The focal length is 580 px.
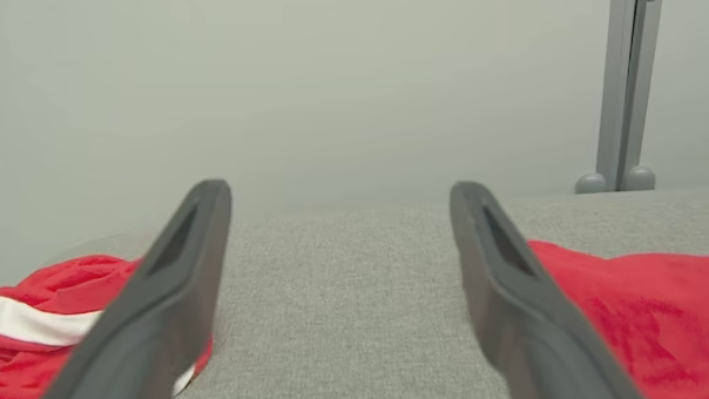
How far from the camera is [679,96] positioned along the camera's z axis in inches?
29.22

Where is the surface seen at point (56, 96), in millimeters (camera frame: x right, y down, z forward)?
(-415, -143, 791)

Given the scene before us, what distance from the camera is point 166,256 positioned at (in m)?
0.086

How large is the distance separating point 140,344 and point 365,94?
70.5 cm

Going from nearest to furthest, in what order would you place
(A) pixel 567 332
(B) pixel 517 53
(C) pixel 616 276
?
(A) pixel 567 332
(C) pixel 616 276
(B) pixel 517 53

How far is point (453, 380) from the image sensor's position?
31.7 centimetres

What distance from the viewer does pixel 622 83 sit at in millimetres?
730

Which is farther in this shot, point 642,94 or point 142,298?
point 642,94

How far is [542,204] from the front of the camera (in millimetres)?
497

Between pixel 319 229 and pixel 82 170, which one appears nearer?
pixel 319 229

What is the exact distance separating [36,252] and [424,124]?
0.647 metres

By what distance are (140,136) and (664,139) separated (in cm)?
72.8

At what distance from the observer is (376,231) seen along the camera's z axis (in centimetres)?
47.6

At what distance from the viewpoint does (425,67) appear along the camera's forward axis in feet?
2.408

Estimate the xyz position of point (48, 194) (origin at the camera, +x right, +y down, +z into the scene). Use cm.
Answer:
(-46.3, -0.8, 86.9)

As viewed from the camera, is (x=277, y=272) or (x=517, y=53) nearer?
(x=277, y=272)

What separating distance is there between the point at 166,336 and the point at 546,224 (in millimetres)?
424

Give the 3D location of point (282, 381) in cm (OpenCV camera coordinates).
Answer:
(-4.0, 10.2, 33.0)

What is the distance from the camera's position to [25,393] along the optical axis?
0.314 m

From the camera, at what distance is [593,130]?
0.760m

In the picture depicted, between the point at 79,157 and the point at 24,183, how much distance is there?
0.109 metres

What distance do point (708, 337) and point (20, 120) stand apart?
0.858 meters

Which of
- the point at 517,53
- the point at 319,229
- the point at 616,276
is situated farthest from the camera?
the point at 517,53
